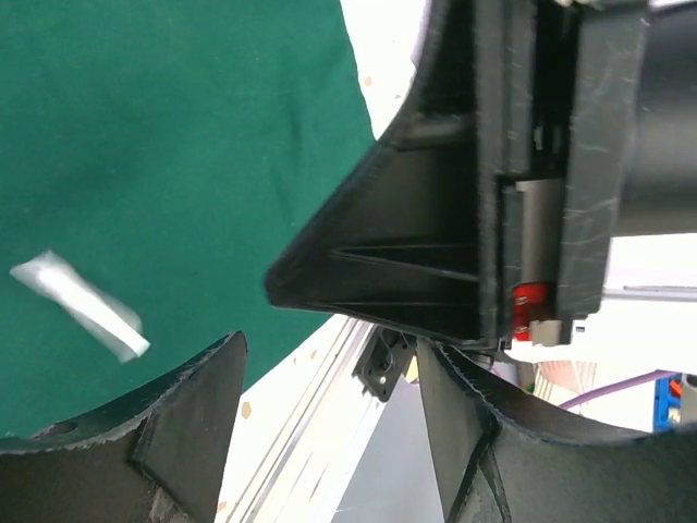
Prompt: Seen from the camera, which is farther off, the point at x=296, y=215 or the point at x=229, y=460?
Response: the point at x=296, y=215

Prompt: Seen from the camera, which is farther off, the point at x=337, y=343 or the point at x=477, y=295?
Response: the point at x=337, y=343

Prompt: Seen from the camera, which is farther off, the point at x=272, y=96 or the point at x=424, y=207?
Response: the point at x=272, y=96

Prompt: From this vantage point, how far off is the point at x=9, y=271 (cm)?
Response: 22.5 centimeters

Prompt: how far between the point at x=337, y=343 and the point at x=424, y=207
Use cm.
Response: 34.1 centimeters

